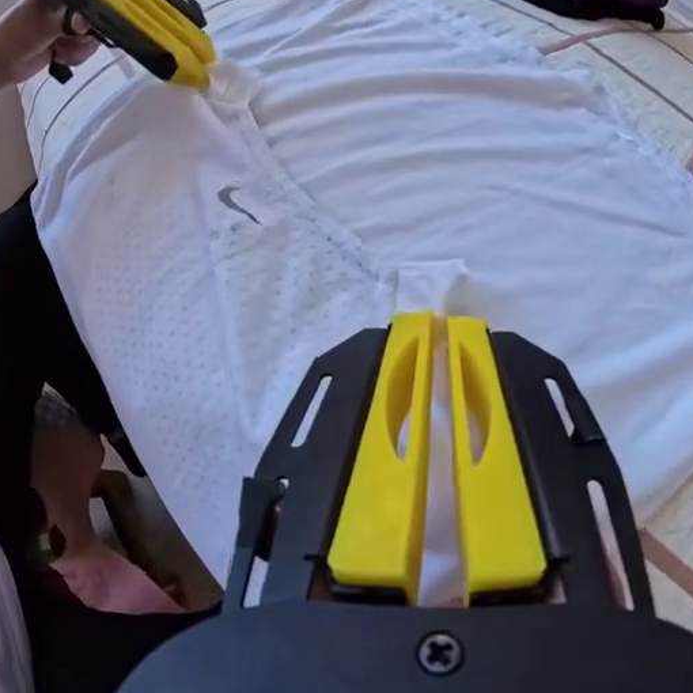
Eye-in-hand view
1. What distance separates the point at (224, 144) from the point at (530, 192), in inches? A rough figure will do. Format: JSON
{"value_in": 7}
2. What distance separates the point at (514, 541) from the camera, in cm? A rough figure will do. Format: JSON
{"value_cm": 6}
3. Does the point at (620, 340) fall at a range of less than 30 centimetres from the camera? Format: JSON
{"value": true}
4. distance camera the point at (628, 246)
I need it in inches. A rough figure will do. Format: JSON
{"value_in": 7}
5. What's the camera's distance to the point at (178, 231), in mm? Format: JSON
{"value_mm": 208}
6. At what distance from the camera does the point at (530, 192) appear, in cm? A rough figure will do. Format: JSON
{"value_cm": 19}
